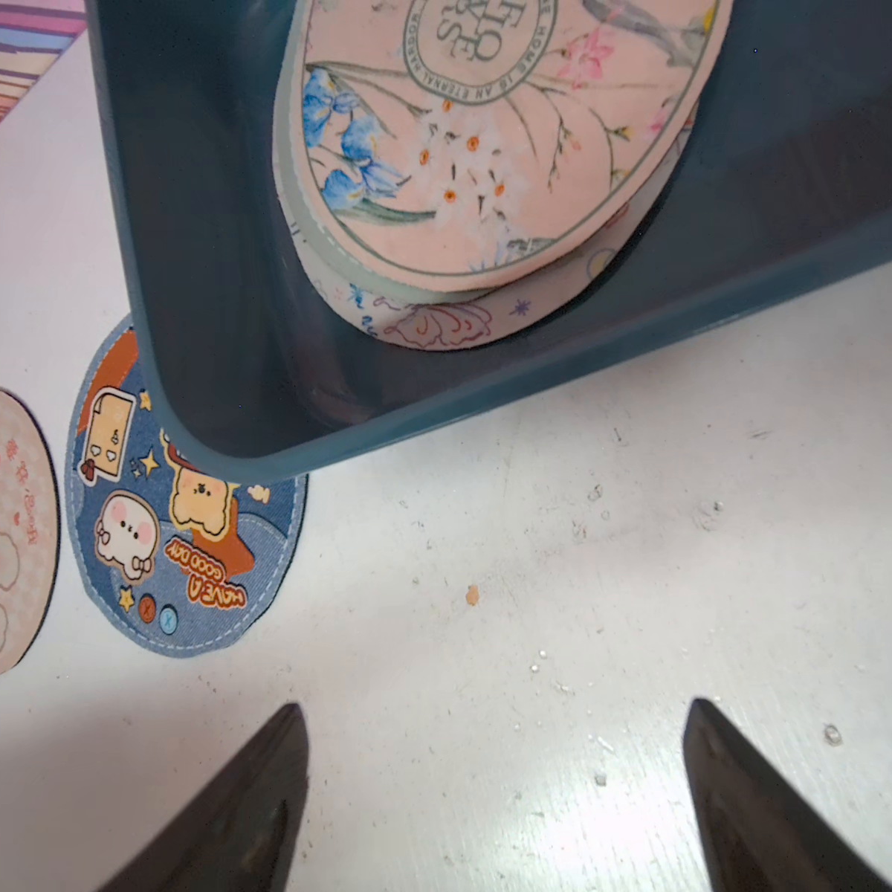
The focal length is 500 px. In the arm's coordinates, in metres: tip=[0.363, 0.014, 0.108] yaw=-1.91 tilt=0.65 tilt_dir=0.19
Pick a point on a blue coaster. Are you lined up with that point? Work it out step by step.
Blue coaster: pixel (184, 543)
Going straight down, the gripper lands at: (596, 615)
Gap right in the image ≈ -0.212 m
Gap up in the image ≈ 0.015 m
Image right, in the arm's axes = (cos(yaw), sin(yaw)) = (cos(-1.91), sin(-1.91)) = (-0.333, -0.943)
Image up, in the arm's axes = (-sin(yaw), cos(yaw)) = (0.943, -0.333)
Move = gap right · image right + gap up · image up = -0.212 · (-0.333, -0.943) + 0.015 · (0.943, -0.333) = (0.085, 0.195) m
New position = tip + move = (0.363, 0.014) + (0.085, 0.195) = (0.448, 0.209) m
Distance to move = √(0.085² + 0.195²) = 0.213 m
Lined up (within 0.02 m)? 0.213 ≥ 0.02, so no
